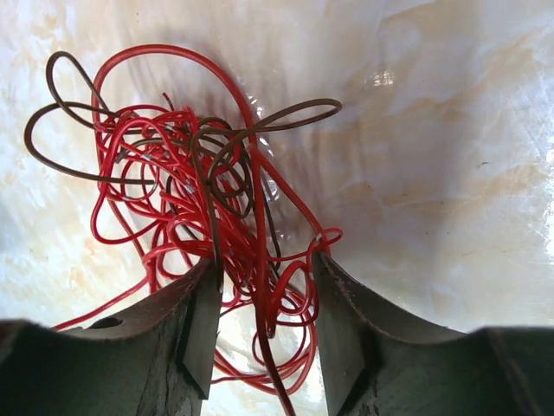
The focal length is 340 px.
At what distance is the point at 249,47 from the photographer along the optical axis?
0.417ft

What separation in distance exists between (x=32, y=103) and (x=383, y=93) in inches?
8.24

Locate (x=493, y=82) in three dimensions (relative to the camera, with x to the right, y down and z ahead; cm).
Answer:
(6.3, -3.7, 9.7)

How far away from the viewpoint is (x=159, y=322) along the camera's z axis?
7.2 cm

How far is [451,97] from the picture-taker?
103 mm

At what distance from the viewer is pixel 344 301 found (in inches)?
3.55

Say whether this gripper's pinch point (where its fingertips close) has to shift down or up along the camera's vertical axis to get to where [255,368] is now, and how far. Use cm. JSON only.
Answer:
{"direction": "down", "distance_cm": 7.7}

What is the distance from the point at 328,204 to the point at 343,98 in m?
0.042

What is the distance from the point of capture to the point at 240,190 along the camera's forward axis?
5.66 inches

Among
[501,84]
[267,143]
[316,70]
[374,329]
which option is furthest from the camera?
[267,143]

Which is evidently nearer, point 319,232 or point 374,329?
point 374,329

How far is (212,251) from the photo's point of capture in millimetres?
142

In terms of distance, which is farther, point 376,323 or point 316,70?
point 316,70

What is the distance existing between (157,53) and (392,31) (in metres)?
0.099

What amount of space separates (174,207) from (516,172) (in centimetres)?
14.3

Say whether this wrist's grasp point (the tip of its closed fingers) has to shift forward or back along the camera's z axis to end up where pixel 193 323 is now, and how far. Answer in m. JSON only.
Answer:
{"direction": "back", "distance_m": 0.058}

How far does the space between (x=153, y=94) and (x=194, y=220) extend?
0.063m

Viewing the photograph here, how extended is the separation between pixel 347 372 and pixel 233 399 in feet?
0.604

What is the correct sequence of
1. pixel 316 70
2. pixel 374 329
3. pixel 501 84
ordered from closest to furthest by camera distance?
pixel 374 329 → pixel 501 84 → pixel 316 70

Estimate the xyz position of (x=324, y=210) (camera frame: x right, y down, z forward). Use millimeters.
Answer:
(19, 0, 140)

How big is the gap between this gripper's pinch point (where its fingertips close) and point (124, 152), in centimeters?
8.6

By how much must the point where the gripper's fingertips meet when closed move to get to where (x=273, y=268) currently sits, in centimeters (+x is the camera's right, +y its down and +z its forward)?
(0.2, 0.6, 0.9)

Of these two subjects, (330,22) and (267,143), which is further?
(267,143)

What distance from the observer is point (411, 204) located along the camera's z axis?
122mm

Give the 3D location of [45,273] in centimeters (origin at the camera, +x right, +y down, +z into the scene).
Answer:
(-20.6, 5.6, 29.9)

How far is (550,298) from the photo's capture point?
113mm

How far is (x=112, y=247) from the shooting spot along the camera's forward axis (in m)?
0.228
